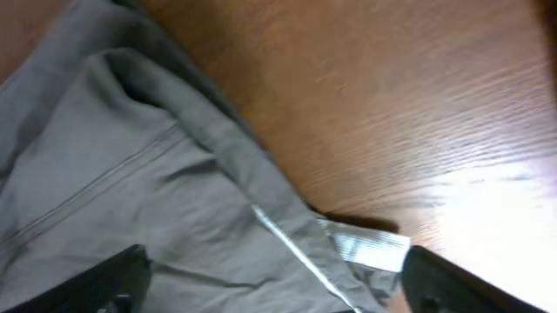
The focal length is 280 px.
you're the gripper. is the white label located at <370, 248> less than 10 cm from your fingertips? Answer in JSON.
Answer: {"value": false}
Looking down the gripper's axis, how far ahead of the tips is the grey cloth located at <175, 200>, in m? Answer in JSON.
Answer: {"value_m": 0.099}
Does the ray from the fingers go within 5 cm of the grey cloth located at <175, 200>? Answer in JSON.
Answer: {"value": false}
